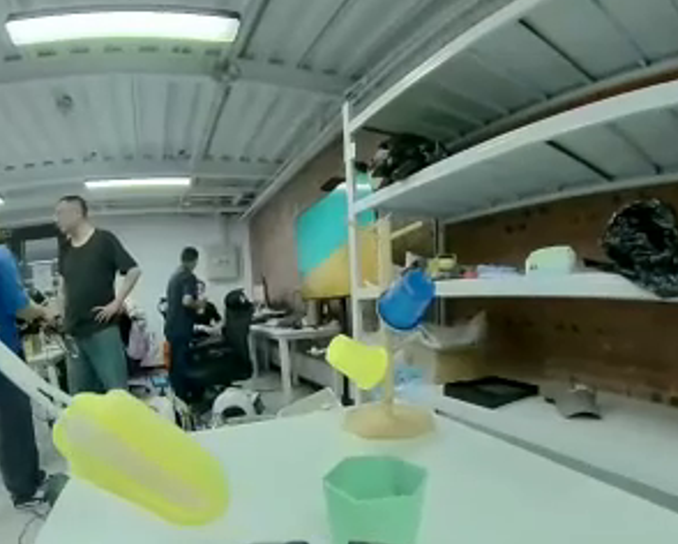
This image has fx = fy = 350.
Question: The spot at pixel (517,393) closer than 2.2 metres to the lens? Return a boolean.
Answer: True

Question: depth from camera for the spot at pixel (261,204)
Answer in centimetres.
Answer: Around 538.9 centimetres

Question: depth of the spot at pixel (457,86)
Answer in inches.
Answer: Around 56.2 inches

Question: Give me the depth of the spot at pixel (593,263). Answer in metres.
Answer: Around 0.790 metres

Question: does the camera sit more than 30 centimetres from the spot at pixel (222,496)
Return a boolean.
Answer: False

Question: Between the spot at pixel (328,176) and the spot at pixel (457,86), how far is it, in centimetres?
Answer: Around 218.3 centimetres

